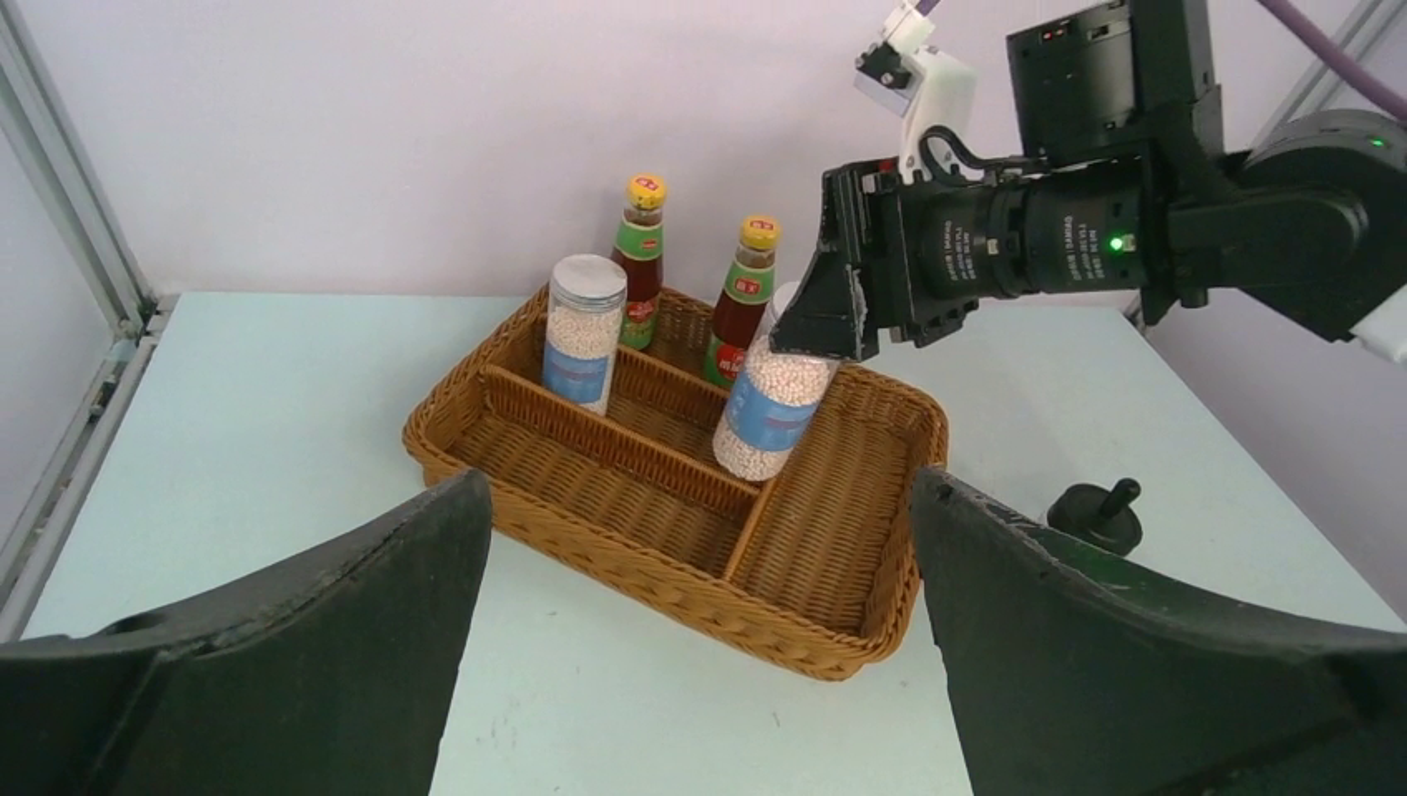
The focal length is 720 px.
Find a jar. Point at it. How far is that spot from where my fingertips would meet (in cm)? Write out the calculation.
Where the fingertips would meet: pixel (699, 486), depth: about 14.9 cm
Jar: pixel (584, 334), depth: about 55.1 cm
Ahead = object depth - fingertip depth = 55.1 - 14.9 = 40.2 cm
Right of the fingertips: about -9.3 cm
Down from the fingertips: about -6.9 cm
Distance = sqrt(ahead^2 + right^2 + down^2) = sqrt(40.2^2 + (-9.3)^2 + (-6.9)^2) = 41.8 cm
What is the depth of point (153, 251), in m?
0.652
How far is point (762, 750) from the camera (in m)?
0.477
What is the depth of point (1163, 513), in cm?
70.6
